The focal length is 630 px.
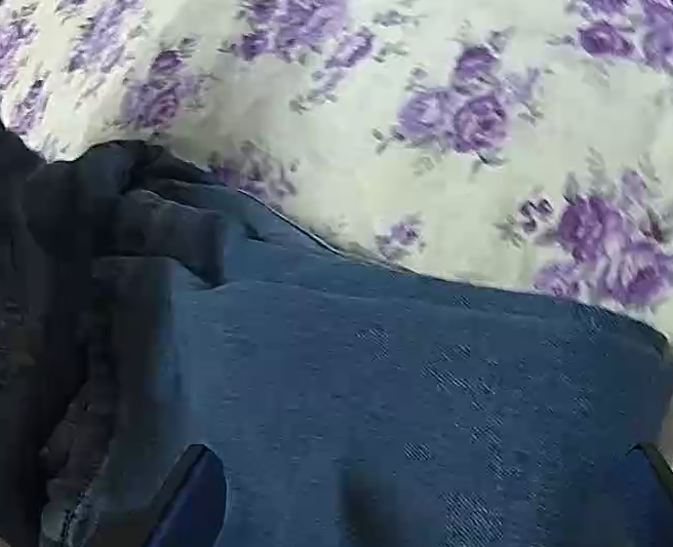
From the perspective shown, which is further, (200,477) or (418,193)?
(418,193)

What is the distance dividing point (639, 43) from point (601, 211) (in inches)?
2.61

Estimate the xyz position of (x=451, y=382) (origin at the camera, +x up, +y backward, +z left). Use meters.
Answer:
(-0.027, -0.152, -0.028)

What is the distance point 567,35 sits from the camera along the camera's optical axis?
199mm

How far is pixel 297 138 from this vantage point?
0.791 ft

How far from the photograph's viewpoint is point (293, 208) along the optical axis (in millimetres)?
227

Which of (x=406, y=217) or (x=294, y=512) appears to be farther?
(x=406, y=217)

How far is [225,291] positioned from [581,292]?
0.11 metres

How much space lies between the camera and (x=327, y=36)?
0.26 m

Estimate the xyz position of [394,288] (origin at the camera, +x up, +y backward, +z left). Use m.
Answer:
(-0.004, -0.175, -0.016)

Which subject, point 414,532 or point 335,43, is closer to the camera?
point 414,532

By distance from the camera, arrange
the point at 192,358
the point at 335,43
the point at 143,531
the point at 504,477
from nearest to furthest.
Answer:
the point at 143,531 → the point at 504,477 → the point at 192,358 → the point at 335,43

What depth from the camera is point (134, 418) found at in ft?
0.66

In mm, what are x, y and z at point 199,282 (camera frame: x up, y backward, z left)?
(-3, -205, 45)

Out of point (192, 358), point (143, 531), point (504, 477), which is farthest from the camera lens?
point (192, 358)

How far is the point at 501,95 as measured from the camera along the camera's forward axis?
0.20 meters

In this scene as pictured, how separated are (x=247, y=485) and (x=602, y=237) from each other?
4.84 inches

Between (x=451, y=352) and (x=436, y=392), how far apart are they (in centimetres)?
1.1

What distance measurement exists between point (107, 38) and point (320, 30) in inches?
6.71

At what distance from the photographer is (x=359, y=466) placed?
157 mm

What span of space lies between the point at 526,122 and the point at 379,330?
0.281 ft

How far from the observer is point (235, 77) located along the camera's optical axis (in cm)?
27.2

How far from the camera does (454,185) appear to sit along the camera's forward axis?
0.20 meters
